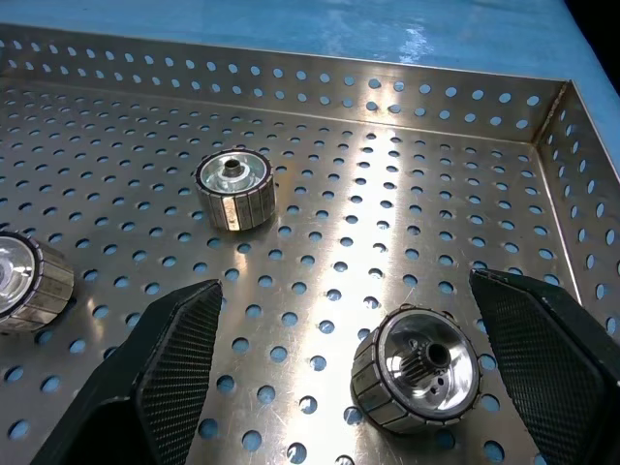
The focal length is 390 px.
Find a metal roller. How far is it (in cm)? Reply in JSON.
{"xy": [233, 178], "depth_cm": 18.0}
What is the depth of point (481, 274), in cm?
10.2
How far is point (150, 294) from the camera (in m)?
0.18
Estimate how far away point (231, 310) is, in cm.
17.1
